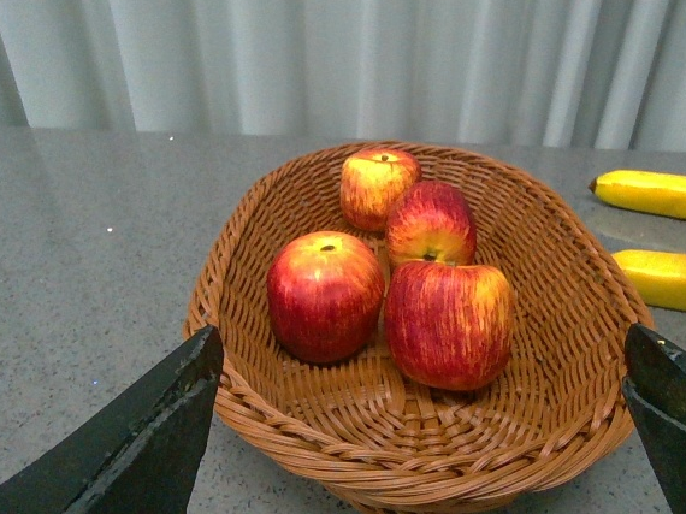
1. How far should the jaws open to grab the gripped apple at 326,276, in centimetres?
6.3 centimetres
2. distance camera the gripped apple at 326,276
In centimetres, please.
25.6 centimetres
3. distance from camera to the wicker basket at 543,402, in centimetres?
25.9 centimetres
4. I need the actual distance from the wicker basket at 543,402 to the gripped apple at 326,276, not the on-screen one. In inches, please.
5.3 inches
